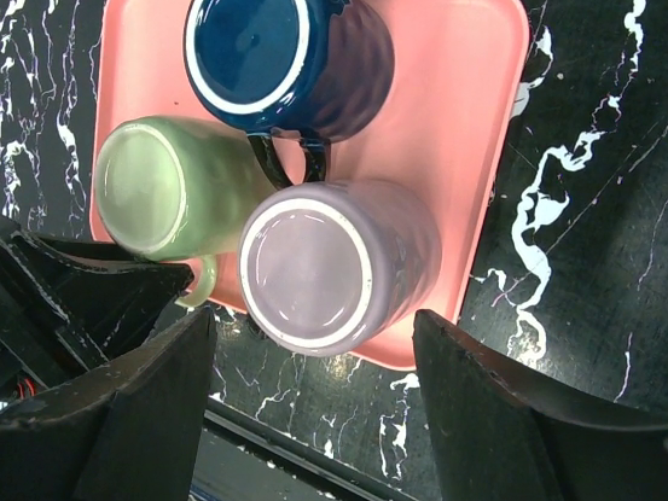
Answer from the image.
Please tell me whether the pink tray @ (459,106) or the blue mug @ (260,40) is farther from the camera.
pink tray
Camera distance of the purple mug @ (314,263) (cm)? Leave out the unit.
21.9
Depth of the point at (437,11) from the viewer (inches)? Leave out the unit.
10.3
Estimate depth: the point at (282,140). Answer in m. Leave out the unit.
0.313
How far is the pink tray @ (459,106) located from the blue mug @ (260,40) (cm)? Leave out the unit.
11.4
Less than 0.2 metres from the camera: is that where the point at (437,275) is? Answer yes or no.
no
